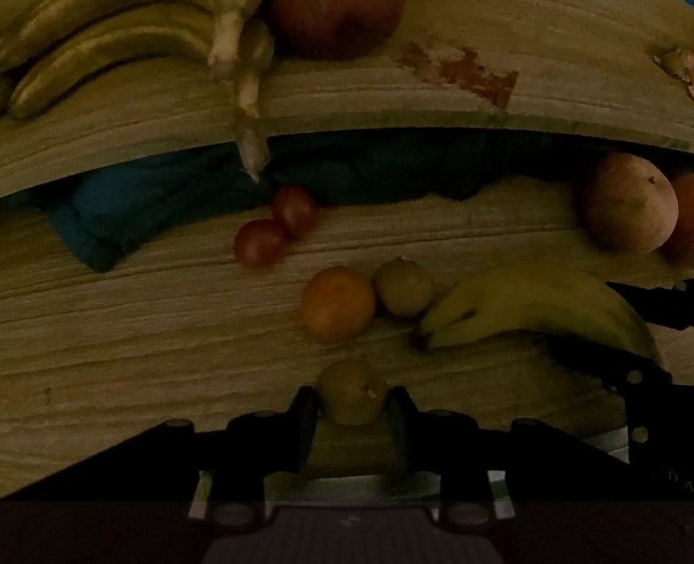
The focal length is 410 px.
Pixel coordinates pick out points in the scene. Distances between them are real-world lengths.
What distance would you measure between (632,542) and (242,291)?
18.3cm

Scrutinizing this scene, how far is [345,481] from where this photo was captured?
0.480ft

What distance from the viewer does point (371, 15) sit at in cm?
14.6

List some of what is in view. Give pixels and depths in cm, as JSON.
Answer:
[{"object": "small brown kiwi", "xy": [351, 390], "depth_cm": 14.3}, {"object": "raised wooden board", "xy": [537, 34], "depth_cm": 20.5}]

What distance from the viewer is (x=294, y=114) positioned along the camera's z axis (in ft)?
0.524

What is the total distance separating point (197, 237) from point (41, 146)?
0.101 meters

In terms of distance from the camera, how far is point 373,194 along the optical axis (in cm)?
21.1

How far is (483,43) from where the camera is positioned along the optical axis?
19.2cm

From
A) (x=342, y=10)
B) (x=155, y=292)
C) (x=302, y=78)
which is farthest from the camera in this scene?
(x=155, y=292)

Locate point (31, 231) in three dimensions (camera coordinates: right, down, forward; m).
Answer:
(-0.205, -0.035, 0.200)

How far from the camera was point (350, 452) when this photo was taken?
0.164 meters

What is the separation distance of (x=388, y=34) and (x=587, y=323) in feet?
0.536

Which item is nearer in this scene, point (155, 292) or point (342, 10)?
point (342, 10)

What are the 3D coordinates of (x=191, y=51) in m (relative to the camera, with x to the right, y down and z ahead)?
(-0.073, -0.109, 0.156)

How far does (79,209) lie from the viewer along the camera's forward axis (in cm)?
16.6

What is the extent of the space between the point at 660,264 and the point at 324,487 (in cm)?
25.9

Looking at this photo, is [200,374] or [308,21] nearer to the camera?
[308,21]

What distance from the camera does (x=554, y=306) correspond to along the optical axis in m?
0.164
